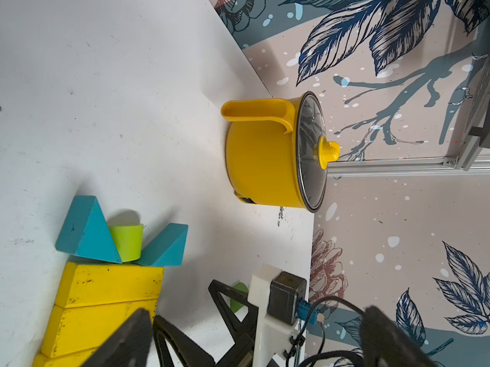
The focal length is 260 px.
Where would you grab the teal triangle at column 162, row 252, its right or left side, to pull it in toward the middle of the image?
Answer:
right
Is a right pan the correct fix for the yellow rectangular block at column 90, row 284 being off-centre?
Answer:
no
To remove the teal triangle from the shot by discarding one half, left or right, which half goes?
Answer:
left
